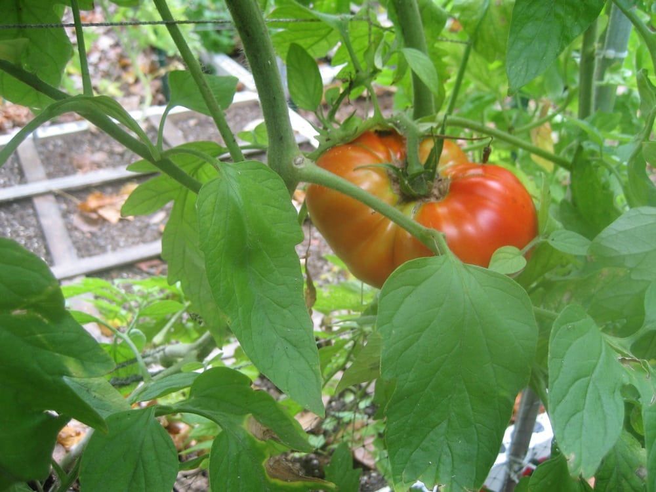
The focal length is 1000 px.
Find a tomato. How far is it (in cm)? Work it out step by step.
Position in the image: (455, 214)
Opposite edges: (307, 203), (536, 214)
Span in the image = √((536 - 307)² + (214 - 203)²) = 229 px
Physical span ≈ 10.4 cm
Depth = focal length × physical span / span in the image = 1000 × 10.4 / 229 = 45.4 cm
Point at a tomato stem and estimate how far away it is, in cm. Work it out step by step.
Position in the image: (372, 202)
Opposite edges: (299, 163), (449, 250)
Span in the image = √((449 - 299)² + (250 - 163)²) = 173 px
Physical span ≈ 7.0 cm
Depth = focal length × physical span / span in the image = 1000 × 7.0 / 173 = 40.5 cm
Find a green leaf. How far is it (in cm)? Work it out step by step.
Position in the image: (261, 275)
Opposite edges: (227, 164), (312, 410)
Span in the image = √((312 - 227)² + (410 - 164)²) = 260 px
Physical span ≈ 9.4 cm
Depth = focal length × physical span / span in the image = 1000 × 9.4 / 260 = 36.2 cm
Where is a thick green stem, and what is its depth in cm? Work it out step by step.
Position in the image: (177, 352)
Opposite edges: (60, 464), (210, 334)
Span in the image = √((210 - 60)² + (464 - 334)²) = 198 px
Physical span ≈ 10.8 cm
Depth = focal length × physical span / span in the image = 1000 × 10.8 / 198 = 54.5 cm
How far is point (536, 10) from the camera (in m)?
0.38
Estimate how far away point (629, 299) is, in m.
0.41
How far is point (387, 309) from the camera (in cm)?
36.2
